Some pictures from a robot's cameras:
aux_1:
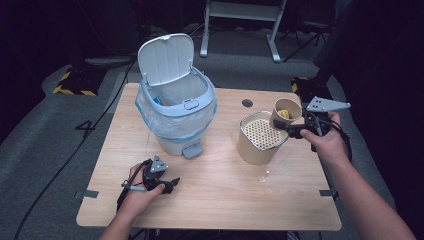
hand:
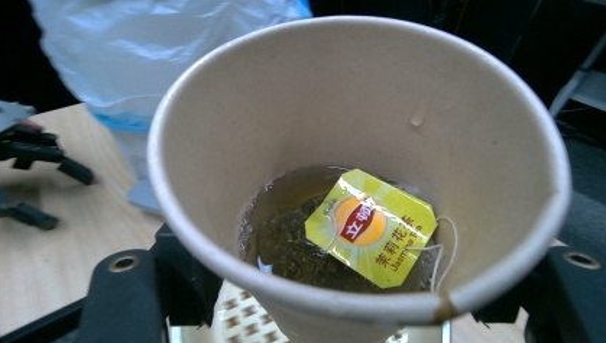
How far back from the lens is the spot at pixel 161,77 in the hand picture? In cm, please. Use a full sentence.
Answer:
In camera coordinates, the spot at pixel 161,77 in the hand picture has a depth of 24.6 cm.
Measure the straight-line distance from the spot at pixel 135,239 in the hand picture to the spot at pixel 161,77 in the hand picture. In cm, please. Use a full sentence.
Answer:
In the real scene, the spot at pixel 135,239 in the hand picture and the spot at pixel 161,77 in the hand picture are separated by 19.4 cm, point to point.
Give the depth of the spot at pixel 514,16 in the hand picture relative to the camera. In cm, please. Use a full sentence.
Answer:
The spot at pixel 514,16 in the hand picture appears at a camera distance of 140.7 cm.
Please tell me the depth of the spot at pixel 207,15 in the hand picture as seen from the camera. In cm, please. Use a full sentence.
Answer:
The spot at pixel 207,15 in the hand picture sits 22.8 cm from the camera.
